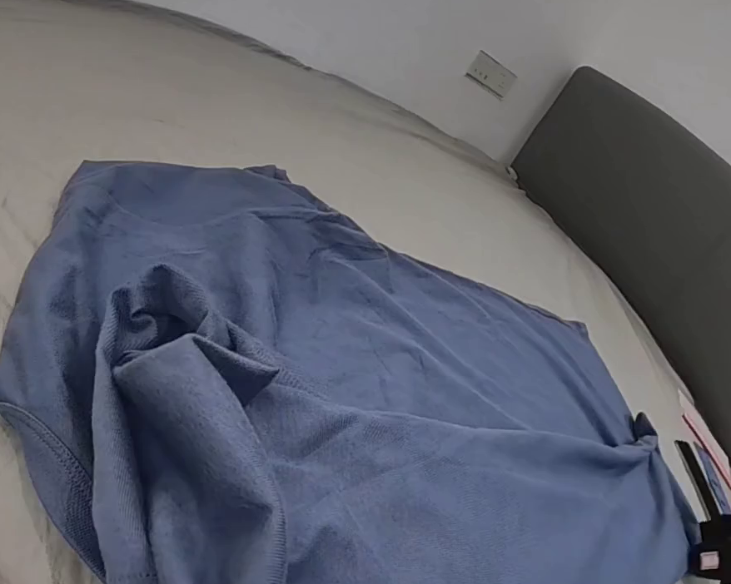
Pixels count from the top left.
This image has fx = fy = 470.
The camera is separated from the surface at (425, 358) by 32.4 cm.
The camera is separated from the surface at (338, 560) by 16.2 cm.
The camera is separated from the surface at (591, 484) by 32.5 cm.
The camera is separated from the surface at (4, 452) by 13.1 cm.
The camera is separated from the surface at (223, 553) by 9.6 cm.
The camera is separated from the surface at (584, 337) by 63.3 cm.
